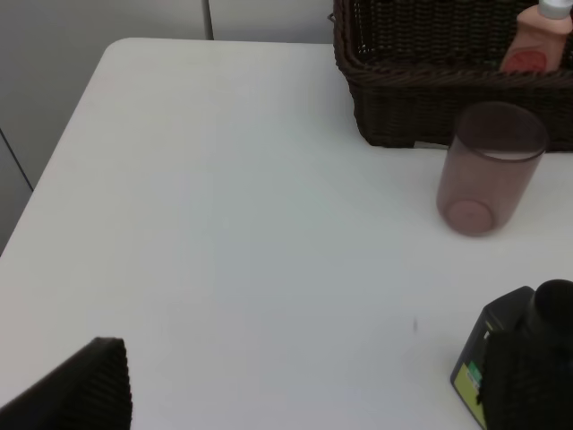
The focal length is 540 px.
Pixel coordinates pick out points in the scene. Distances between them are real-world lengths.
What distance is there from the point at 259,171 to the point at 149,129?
0.416ft

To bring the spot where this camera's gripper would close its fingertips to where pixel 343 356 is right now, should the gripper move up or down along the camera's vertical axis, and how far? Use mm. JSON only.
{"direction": "down", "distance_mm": 69}

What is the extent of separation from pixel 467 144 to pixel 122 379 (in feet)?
1.118

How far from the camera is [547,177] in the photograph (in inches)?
19.87

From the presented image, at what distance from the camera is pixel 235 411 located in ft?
1.193

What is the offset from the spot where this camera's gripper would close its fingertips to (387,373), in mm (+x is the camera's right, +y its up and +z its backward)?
(64, -78, -258)

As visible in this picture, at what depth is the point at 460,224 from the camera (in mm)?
451

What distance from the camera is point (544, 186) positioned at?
49.8 centimetres

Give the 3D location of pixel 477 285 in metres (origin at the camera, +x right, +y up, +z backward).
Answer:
(0.146, -0.053, -0.429)

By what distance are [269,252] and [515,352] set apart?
349mm

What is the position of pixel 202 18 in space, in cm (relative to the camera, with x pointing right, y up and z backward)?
(-10.8, 24.4, -66.7)

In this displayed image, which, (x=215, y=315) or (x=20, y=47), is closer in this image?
(x=215, y=315)

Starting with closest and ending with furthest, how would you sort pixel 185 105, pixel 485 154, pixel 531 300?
pixel 531 300, pixel 485 154, pixel 185 105

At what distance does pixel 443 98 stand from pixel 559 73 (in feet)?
0.299

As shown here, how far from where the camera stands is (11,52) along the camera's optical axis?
73.9 cm

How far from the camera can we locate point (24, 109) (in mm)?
820

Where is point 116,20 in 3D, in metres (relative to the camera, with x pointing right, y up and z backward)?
(-0.217, 0.247, -0.683)

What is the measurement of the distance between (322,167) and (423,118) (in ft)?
0.331

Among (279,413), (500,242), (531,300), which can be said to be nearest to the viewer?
(531,300)

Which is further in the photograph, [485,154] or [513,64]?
[513,64]

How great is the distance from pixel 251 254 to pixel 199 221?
2.31 inches

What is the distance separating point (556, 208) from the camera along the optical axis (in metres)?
0.480

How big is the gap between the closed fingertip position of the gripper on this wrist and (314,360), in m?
0.274

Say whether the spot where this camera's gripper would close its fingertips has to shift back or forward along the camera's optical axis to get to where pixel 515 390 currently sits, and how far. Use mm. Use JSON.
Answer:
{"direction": "back", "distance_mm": 18}

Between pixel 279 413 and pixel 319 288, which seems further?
pixel 319 288

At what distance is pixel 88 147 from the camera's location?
531 mm

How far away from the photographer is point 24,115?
829mm
